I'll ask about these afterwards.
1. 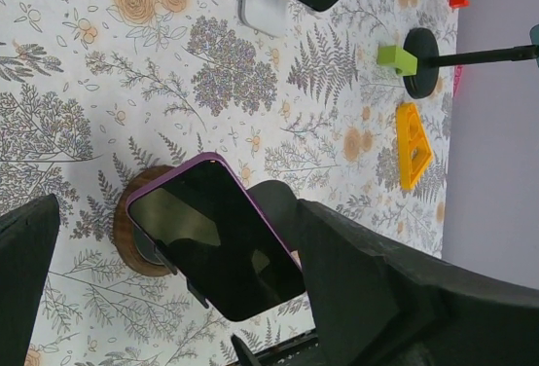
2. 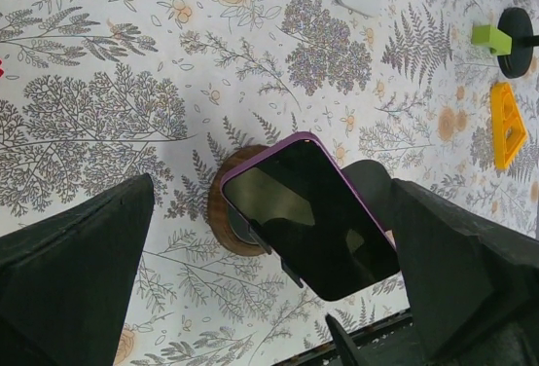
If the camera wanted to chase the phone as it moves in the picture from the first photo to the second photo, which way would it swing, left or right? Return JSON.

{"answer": "right"}

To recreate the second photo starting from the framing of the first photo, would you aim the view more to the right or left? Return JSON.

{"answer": "left"}

